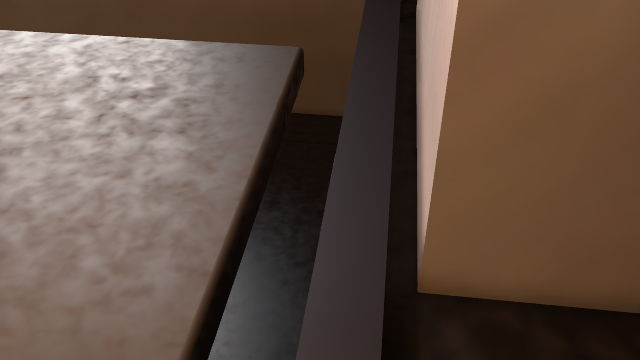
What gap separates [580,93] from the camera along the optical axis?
0.548 m

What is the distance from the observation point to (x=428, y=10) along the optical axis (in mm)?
949

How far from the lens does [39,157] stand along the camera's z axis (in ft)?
3.813

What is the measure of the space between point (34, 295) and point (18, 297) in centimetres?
2.2

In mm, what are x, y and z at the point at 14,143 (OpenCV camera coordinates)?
(-604, -72, 1203)

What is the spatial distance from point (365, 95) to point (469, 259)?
41.6cm

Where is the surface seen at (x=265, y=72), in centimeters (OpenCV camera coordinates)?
(-13.2, -26.0, 147.1)

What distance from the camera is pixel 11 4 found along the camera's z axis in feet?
10.007

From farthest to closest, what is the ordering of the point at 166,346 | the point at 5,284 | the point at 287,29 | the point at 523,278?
the point at 287,29, the point at 5,284, the point at 166,346, the point at 523,278

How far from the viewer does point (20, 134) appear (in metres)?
1.230

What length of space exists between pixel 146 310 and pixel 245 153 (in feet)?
1.361

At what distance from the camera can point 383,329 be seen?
67.0 cm

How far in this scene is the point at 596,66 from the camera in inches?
20.93

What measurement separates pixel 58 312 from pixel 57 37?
3.397ft

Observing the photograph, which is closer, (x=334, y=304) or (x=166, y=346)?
(x=334, y=304)

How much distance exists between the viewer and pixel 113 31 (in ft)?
10.056

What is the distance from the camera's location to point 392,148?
87.9 centimetres

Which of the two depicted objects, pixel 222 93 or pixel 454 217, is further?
pixel 222 93

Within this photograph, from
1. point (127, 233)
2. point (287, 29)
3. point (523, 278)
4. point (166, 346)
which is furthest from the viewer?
point (287, 29)

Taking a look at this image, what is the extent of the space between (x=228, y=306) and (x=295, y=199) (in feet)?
2.116

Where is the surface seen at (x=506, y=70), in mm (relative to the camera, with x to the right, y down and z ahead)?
(167, -98, 544)

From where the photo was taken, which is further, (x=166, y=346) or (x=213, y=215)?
(x=213, y=215)

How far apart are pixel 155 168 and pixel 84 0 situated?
7.262ft
